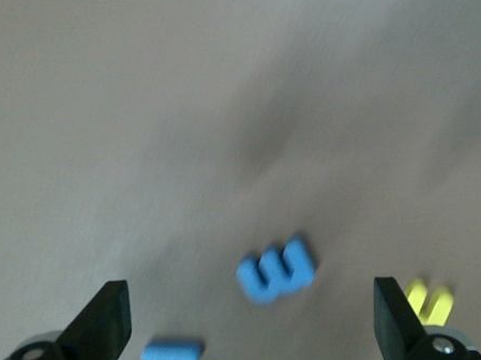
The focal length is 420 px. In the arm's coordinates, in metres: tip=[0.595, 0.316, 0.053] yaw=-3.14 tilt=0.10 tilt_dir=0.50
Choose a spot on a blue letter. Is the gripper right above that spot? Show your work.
Blue letter: pixel (274, 270)
Spot straight below the gripper: (267, 229)
Offset right in the image ≈ 0.005 m
Offset up in the image ≈ -0.019 m
Image right, in the arm's axes = (cos(yaw), sin(yaw)) = (cos(-3.14), sin(-3.14)) = (-1.000, -0.002)
Image up, in the arm's axes = (-sin(yaw), cos(yaw)) = (0.002, -1.000)
Move = offset right * image right + offset up * image up = 0.005 * (-1.000, -0.002) + (-0.019) * (0.002, -1.000) = (-0.005, 0.019) m
Goal = tip + move = (0.595, 0.316) + (-0.005, 0.019) = (0.590, 0.335) m
Distance to move = sqrt((-0.005)^2 + 0.019^2) = 0.01965 m
Lined up (within 0.02 m)? 0.01965 < 0.02, so yes
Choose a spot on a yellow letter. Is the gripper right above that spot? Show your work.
Yellow letter: pixel (438, 308)
Spot straight below the gripper: (267, 229)
Offset right in the image ≈ 0.090 m
Offset up in the image ≈ -0.039 m
Image right, in the arm's axes = (cos(yaw), sin(yaw)) = (cos(-3.14), sin(-3.14)) = (-1.000, -0.002)
Image up, in the arm's axes = (-sin(yaw), cos(yaw)) = (0.002, -1.000)
Move = offset right * image right + offset up * image up = 0.090 * (-1.000, -0.002) + (-0.039) * (0.002, -1.000) = (-0.090, 0.039) m
Goal = tip + move = (0.595, 0.316) + (-0.090, 0.039) = (0.505, 0.355) m
Distance to move = sqrt((-0.090)^2 + 0.039^2) = 0.098 m
Lined up (within 0.02 m)? 0.098 >= 0.02, so no
